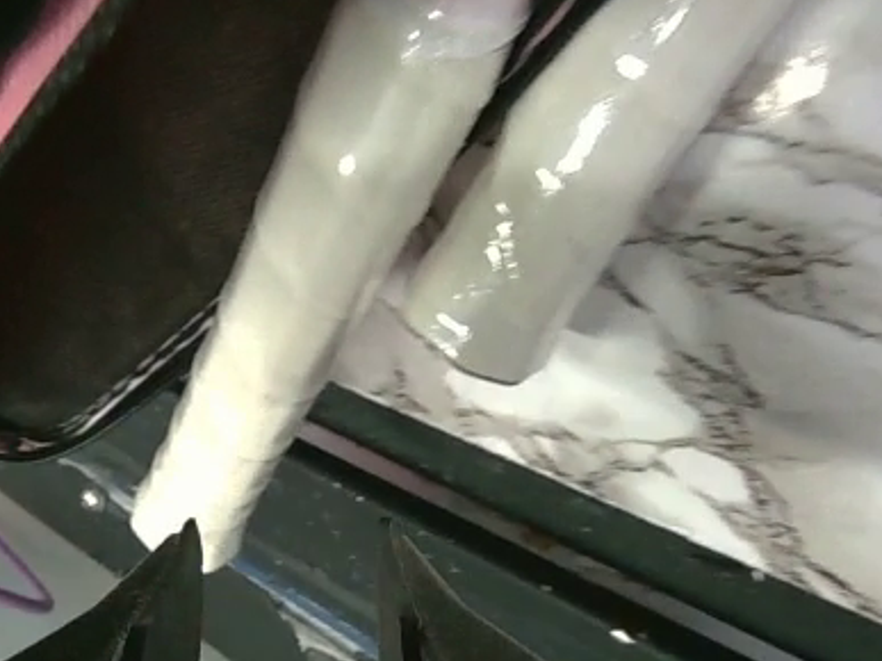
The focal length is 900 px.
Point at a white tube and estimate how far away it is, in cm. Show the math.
Position in the image: (595, 135)
Opposite edges: (566, 50), (690, 139)
Size in pixels = √((690 - 566)² + (139 - 50)²) = 153 px
Actual size ≈ 2.2 cm
Distance = focal length · actual size / size in pixels = 900 · 2.2 / 153 = 12.9 cm
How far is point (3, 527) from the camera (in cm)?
49.2
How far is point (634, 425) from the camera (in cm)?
17.8
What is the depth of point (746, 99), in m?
0.135
